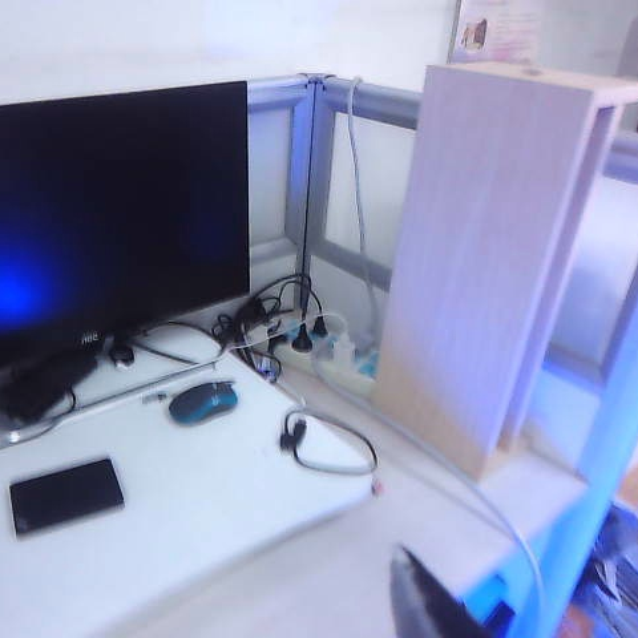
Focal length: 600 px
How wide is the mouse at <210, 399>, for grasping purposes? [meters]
0.050 m
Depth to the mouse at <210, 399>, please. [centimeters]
82.4 cm
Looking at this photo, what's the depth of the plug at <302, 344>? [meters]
1.035 m
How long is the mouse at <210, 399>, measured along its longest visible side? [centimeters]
9.3 cm
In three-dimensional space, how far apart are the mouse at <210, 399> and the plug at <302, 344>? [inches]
10.4 in
